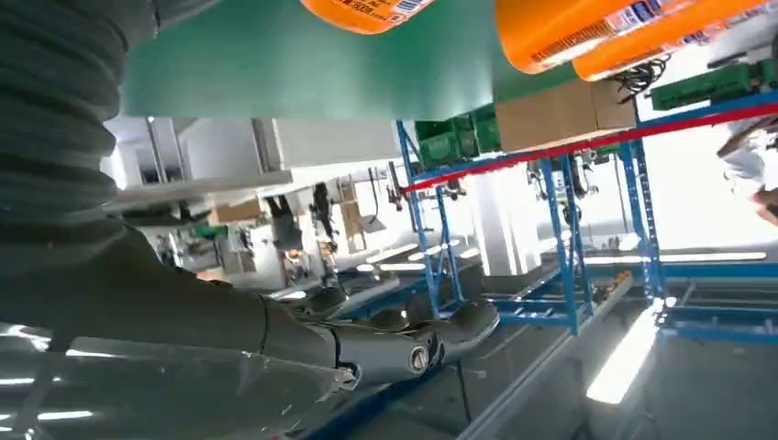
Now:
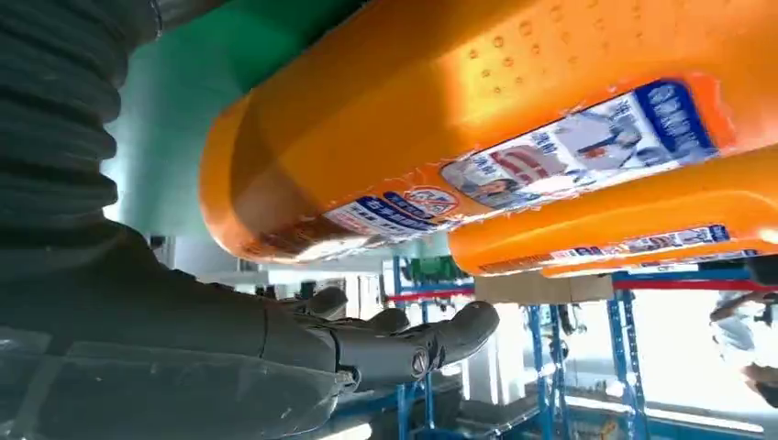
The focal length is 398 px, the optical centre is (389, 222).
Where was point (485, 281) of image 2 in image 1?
[510, 131]
